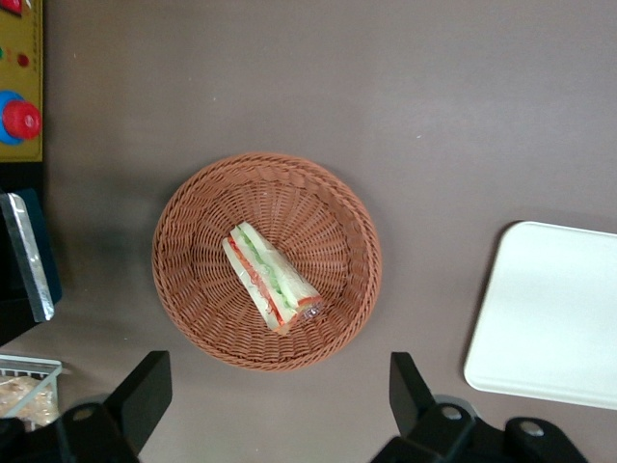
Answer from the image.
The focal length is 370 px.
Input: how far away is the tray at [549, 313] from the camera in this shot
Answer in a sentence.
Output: The camera is 0.539 m from the tray at [549, 313].
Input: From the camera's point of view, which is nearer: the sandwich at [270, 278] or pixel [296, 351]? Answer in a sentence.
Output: The sandwich at [270, 278] is closest.
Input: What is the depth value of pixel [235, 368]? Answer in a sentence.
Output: I'd say 0.576 m.
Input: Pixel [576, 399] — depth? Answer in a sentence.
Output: Pixel [576, 399] sits about 0.574 m away.
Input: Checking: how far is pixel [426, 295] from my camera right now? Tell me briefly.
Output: Roughly 0.539 m.
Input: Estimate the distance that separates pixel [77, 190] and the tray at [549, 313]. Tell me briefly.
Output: Best guess: 0.690 m.
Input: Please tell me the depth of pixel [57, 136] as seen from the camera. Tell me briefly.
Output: Close to 0.492 m.
